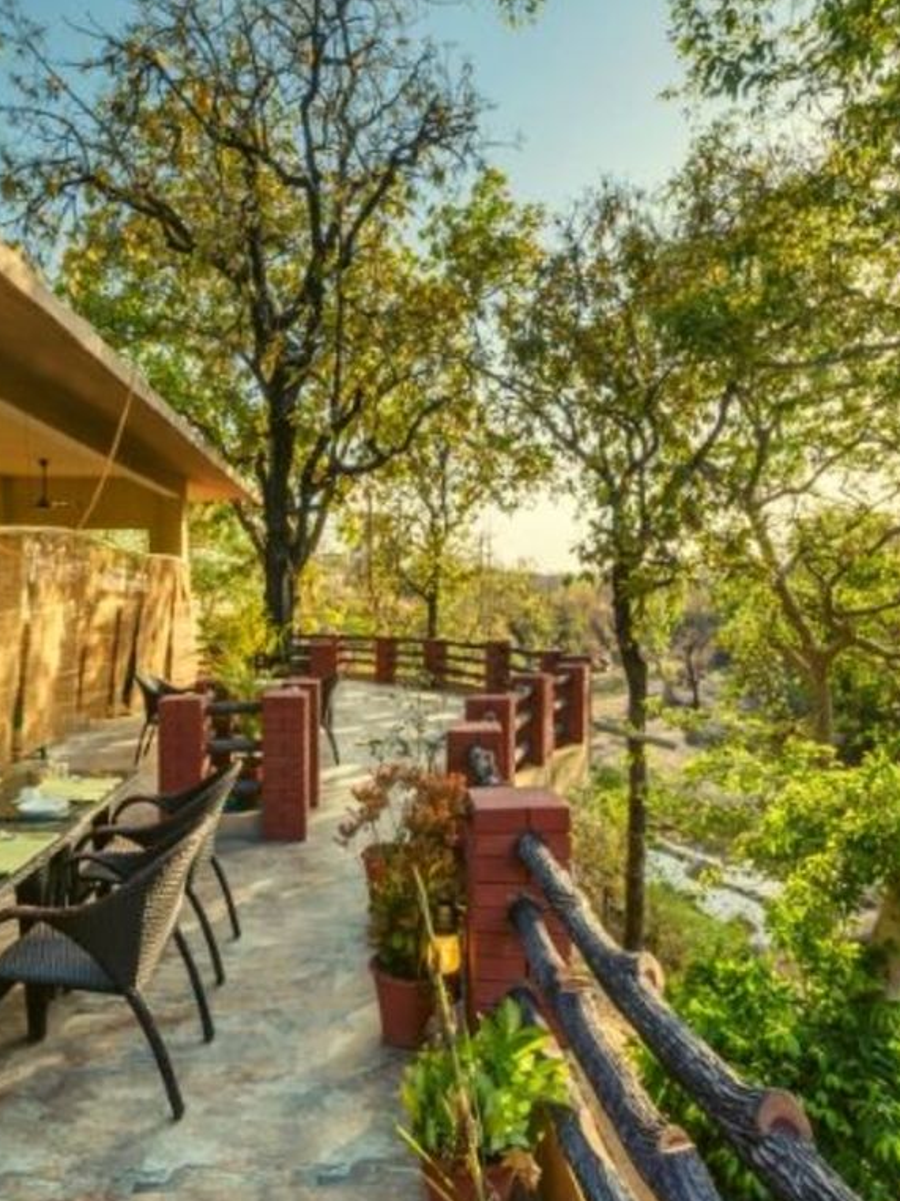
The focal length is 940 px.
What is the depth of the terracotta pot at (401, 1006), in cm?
343.9
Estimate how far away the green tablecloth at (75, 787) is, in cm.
435.2
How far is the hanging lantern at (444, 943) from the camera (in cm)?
366.8
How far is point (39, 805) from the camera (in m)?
3.93
